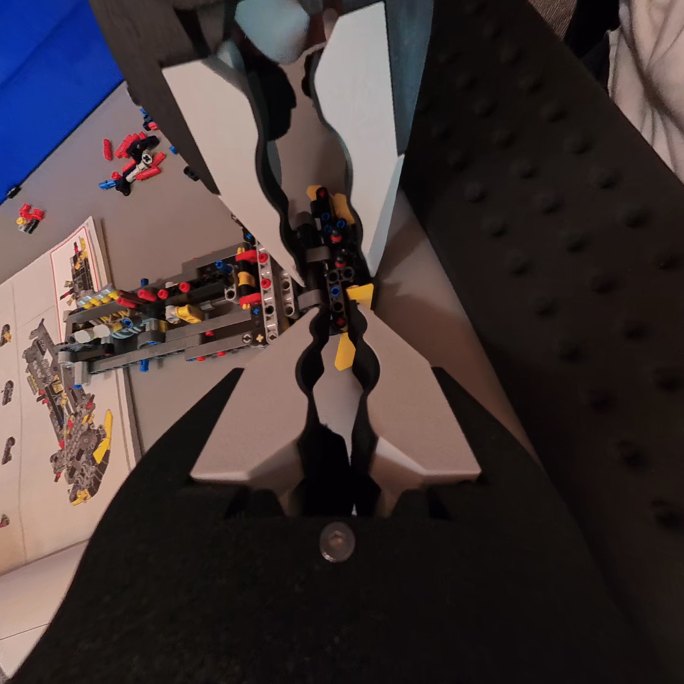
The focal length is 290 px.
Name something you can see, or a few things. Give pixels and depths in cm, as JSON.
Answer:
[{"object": "grey table", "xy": [155, 237], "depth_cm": 23.5}, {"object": "instruction booklet", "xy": [44, 407], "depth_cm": 23.3}]

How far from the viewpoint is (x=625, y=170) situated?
127mm

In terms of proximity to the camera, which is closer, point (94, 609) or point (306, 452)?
point (94, 609)

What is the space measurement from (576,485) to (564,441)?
17mm

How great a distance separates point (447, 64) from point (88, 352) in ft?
0.96

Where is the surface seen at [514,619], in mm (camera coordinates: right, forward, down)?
(25, 41, 40)

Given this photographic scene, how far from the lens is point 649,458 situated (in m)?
0.11

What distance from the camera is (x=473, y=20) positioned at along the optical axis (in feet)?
0.53

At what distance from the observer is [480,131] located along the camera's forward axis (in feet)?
0.49

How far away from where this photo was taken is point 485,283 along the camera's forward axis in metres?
0.14

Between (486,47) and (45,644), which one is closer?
(45,644)

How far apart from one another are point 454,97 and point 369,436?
18.8cm

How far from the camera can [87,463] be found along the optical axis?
0.680 ft

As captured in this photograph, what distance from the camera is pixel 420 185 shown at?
16.0 cm

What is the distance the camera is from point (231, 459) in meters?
0.07

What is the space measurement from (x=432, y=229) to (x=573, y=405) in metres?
0.11

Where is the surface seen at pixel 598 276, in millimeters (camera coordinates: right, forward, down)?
(110, 123, -28)

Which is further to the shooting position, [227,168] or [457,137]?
[457,137]
